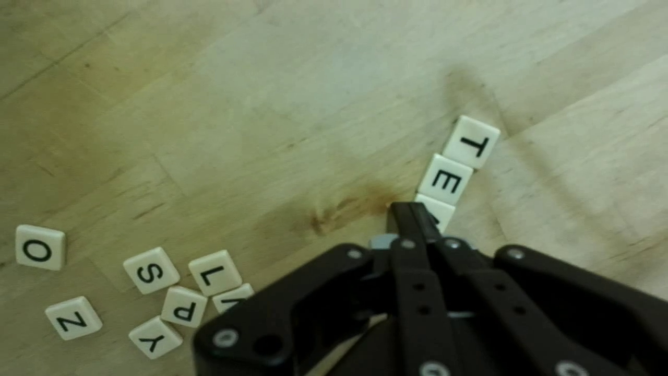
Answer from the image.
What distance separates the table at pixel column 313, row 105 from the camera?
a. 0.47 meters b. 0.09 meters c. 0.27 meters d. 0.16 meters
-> d.
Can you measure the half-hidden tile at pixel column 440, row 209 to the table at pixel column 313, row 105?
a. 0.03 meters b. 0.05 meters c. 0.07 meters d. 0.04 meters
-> c.
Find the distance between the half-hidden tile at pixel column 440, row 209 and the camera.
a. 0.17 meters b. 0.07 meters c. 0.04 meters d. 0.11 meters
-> a.
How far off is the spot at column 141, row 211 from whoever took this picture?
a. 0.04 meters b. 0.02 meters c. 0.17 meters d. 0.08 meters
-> c.
